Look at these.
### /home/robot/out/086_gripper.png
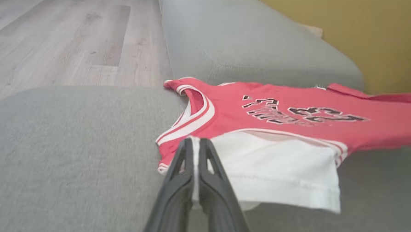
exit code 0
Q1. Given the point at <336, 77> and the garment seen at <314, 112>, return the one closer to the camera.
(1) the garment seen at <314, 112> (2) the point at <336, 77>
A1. (1) the garment seen at <314, 112>

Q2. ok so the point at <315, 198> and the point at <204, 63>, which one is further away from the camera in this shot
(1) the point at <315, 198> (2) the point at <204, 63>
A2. (2) the point at <204, 63>

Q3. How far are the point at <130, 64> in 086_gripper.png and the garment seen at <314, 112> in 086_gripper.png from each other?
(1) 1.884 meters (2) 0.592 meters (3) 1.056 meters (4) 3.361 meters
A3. (3) 1.056 meters

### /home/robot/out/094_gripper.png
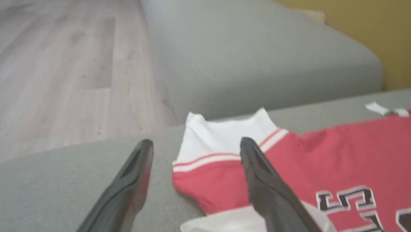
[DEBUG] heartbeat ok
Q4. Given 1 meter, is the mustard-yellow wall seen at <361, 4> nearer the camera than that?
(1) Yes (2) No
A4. (1) Yes

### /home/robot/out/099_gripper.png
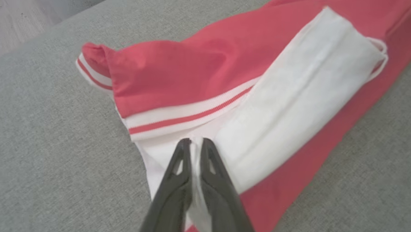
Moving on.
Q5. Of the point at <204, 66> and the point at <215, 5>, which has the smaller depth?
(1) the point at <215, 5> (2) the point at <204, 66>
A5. (2) the point at <204, 66>

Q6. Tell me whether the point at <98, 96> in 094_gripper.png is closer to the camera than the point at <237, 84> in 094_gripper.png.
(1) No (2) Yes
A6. (1) No

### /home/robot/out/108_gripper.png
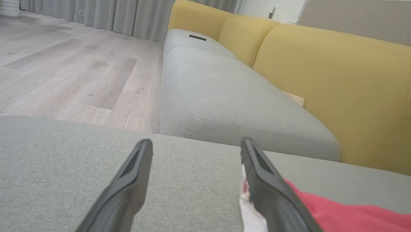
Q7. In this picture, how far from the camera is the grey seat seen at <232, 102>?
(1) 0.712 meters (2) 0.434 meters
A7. (1) 0.712 meters

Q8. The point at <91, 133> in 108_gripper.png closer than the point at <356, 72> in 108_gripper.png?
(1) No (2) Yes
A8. (2) Yes

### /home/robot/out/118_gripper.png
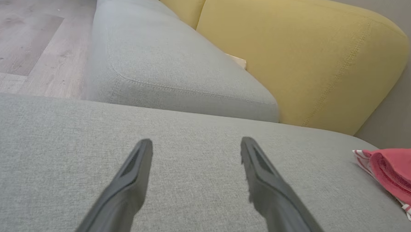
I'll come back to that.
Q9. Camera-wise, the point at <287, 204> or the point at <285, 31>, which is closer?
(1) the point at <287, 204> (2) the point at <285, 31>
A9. (1) the point at <287, 204>

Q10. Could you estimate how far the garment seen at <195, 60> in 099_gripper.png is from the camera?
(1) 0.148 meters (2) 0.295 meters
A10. (1) 0.148 meters

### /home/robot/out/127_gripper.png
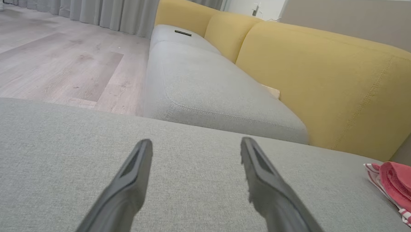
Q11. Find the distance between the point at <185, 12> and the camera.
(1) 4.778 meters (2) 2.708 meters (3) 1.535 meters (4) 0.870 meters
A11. (2) 2.708 meters

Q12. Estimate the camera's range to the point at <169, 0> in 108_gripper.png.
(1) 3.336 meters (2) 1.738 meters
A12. (1) 3.336 meters

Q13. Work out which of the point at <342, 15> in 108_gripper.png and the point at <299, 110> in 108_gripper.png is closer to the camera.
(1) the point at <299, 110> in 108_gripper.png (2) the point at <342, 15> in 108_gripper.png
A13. (1) the point at <299, 110> in 108_gripper.png

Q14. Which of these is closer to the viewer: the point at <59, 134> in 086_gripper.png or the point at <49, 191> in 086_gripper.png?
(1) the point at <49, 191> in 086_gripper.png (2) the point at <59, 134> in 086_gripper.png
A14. (1) the point at <49, 191> in 086_gripper.png

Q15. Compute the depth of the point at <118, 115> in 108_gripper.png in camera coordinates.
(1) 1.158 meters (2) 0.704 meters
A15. (1) 1.158 meters

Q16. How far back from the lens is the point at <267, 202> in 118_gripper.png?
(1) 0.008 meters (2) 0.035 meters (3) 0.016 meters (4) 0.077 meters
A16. (4) 0.077 meters

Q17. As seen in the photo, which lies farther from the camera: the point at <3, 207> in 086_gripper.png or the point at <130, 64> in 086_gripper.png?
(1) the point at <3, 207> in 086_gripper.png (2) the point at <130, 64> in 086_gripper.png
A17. (2) the point at <130, 64> in 086_gripper.png

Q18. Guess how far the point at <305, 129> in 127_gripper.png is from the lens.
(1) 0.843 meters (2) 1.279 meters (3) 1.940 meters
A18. (1) 0.843 meters

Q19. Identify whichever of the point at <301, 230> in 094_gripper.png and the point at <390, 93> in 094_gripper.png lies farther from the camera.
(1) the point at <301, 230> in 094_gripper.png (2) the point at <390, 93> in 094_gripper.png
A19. (2) the point at <390, 93> in 094_gripper.png

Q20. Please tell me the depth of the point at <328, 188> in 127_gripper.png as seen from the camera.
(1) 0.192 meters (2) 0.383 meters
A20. (2) 0.383 meters

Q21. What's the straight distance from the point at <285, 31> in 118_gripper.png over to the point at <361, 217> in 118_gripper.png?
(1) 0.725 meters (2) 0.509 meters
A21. (1) 0.725 meters

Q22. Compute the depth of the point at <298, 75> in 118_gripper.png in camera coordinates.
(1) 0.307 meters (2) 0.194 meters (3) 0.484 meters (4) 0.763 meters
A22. (4) 0.763 meters

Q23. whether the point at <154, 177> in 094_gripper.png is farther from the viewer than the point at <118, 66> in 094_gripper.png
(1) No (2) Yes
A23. (1) No

